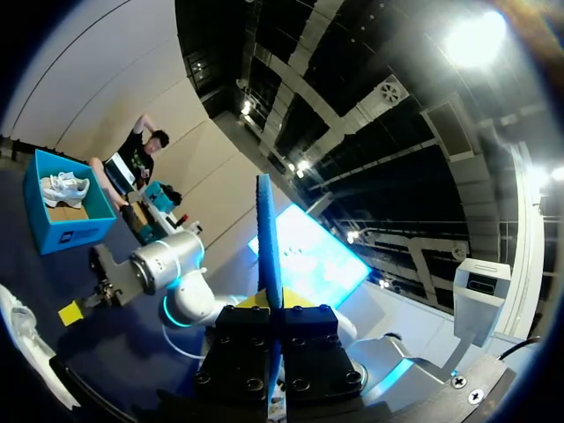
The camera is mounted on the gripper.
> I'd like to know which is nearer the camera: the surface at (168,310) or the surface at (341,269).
the surface at (168,310)
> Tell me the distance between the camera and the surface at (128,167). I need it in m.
1.33 m
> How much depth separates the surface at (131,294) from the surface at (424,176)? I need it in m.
2.78 m
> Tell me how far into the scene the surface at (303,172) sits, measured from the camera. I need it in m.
6.31 m
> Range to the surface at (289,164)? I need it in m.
6.58 m
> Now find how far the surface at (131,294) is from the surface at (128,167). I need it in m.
1.76 m
